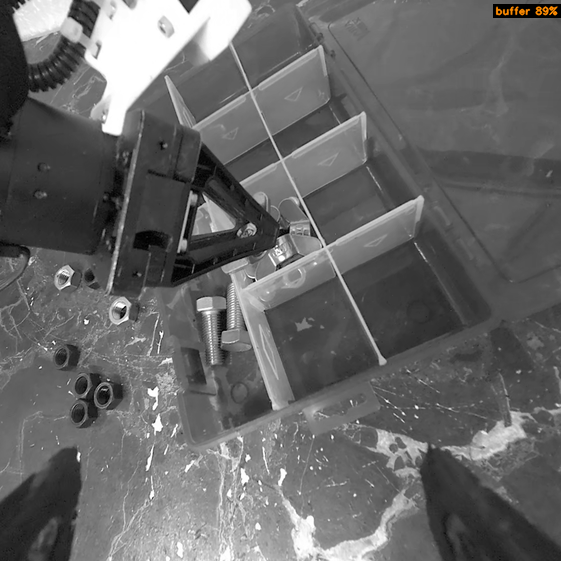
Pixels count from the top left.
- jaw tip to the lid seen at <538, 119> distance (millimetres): 305
